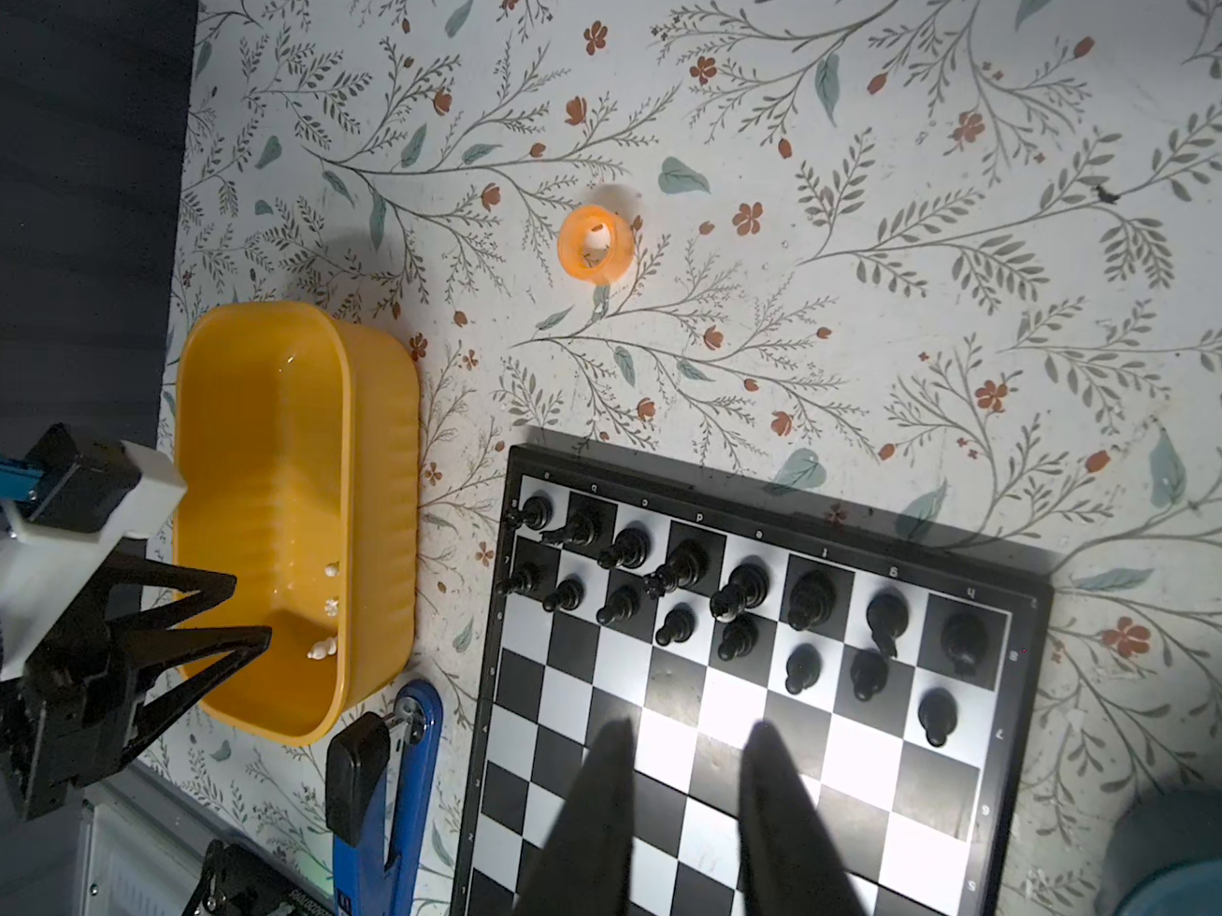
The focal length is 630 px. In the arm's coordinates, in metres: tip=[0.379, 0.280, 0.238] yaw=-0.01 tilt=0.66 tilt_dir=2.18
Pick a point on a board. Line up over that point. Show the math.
Board: at (911, 800)
Where the gripper would land: (875, 544)
Offset right in the picture ≈ 0.013 m
Offset up in the picture ≈ -0.105 m
Picture right, in the arm's axes = (cos(yaw), sin(yaw)) = (cos(-0.01), sin(-0.01)) = (1.000, -0.010)
Picture up, in the arm's axes = (-sin(yaw), cos(yaw)) = (0.010, 1.000)
Move = offset right · picture right + offset up · picture up = 0.013 · (1.000, -0.010) + (-0.105) · (0.010, 1.000) = (0.012, -0.105) m
New position = tip + move = (0.379, 0.280) + (0.012, -0.105) = (0.391, 0.175) m
Distance to move = √(0.012² + (-0.105)²) = 0.106 m
Lined up already (within 0.02 m)? 0.106 ≥ 0.02, so no
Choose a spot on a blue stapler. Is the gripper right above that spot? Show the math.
Blue stapler: at (375, 874)
Where the gripper would land: (875, 544)
Offset right in the picture ≈ -0.302 m
Offset up in the picture ≈ -0.207 m
Picture right, in the arm's axes = (cos(yaw), sin(yaw)) = (cos(-0.01), sin(-0.01)) = (1.000, -0.010)
Picture up, in the arm's axes = (-sin(yaw), cos(yaw)) = (0.010, 1.000)
Move = offset right · picture right + offset up · picture up = -0.302 · (1.000, -0.010) + (-0.207) · (0.010, 1.000) = (-0.304, -0.204) m
New position = tip + move = (0.379, 0.280) + (-0.304, -0.204) = (0.075, 0.076) m
Distance to move = √((-0.304)² + (-0.204)²) = 0.366 m
Lined up (within 0.02 m)? 0.366 ≥ 0.02, so no
